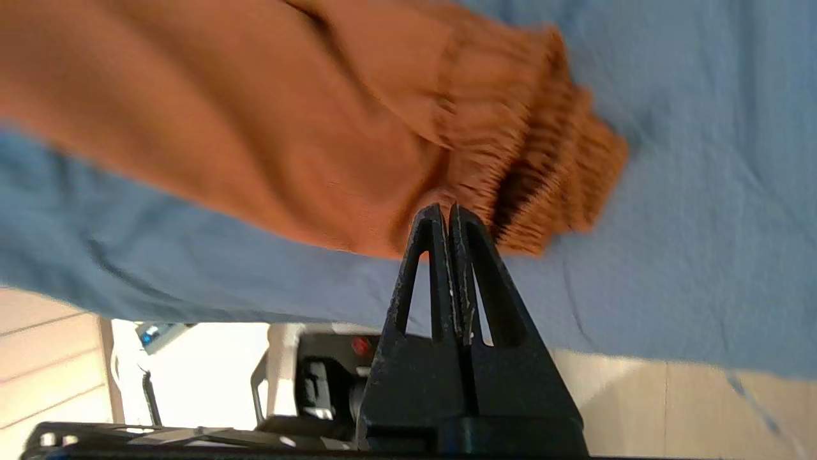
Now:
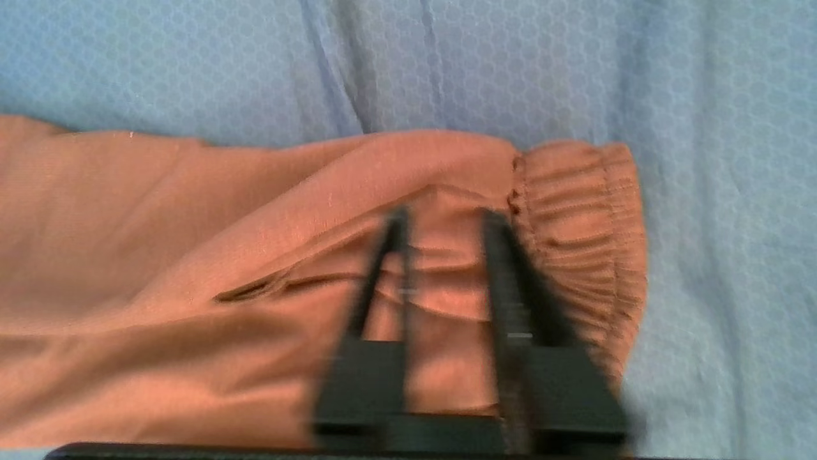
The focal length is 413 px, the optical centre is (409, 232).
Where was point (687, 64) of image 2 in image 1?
out of view
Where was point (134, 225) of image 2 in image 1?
out of view
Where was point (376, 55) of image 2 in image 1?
out of view
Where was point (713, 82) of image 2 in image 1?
out of view
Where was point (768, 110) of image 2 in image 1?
out of view
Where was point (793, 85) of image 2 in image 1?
out of view
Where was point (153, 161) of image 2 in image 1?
out of view
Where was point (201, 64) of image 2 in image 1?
out of view
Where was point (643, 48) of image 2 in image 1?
out of view
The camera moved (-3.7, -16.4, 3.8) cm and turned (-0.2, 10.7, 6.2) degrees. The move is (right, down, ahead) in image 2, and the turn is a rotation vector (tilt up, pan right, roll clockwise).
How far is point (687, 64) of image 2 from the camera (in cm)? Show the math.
Same point in image 1: out of view, so can't triangulate
Depth by eye ≈ 14.6 cm
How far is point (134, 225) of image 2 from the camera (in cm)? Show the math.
Same point in image 1: out of view, so can't triangulate
Depth by eye ≈ 18.8 cm
